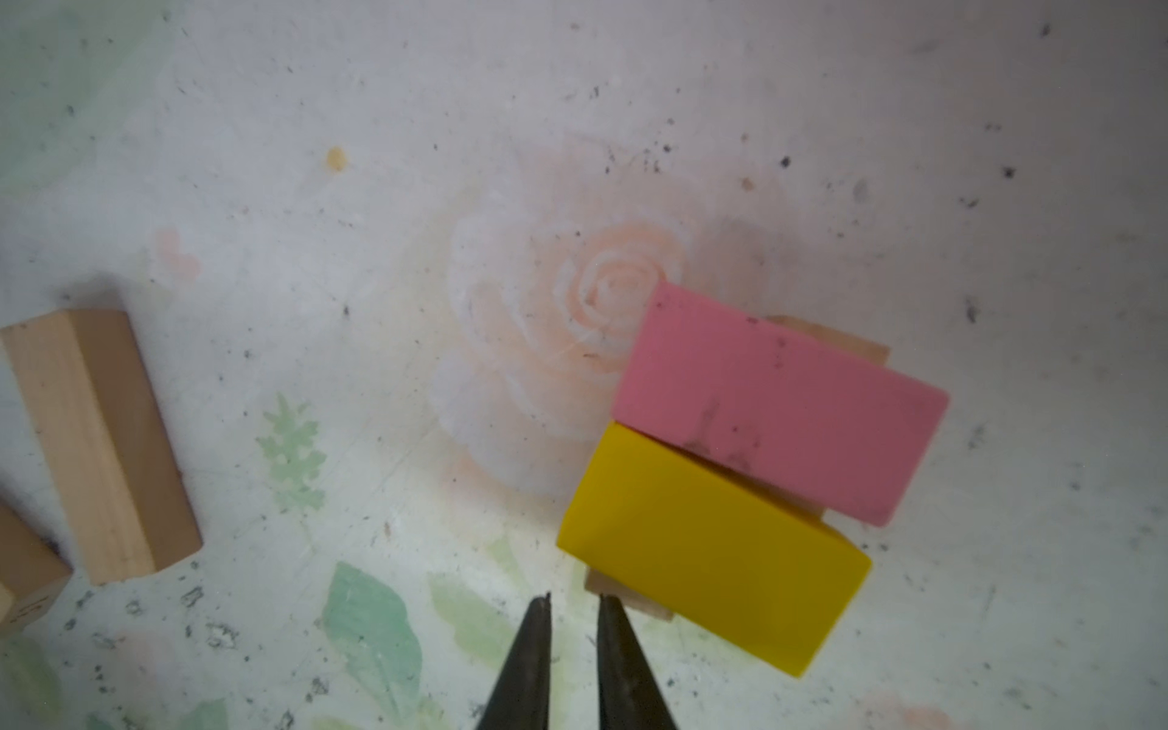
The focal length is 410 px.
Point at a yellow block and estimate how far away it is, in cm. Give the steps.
Location: (667, 521)
Edge pixels: (583, 477), (839, 615)
Size in the image = √((839 - 583)² + (615 - 477)²) = 291 px
Actual size ≈ 6.0 cm
Depth = focal length · actual size / size in the image = 410 · 6.0 / 291 = 8.5 cm
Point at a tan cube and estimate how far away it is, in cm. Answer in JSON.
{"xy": [95, 465], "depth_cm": 11.9}
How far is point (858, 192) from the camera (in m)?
0.102
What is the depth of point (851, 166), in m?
0.101
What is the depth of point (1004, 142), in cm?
9.7
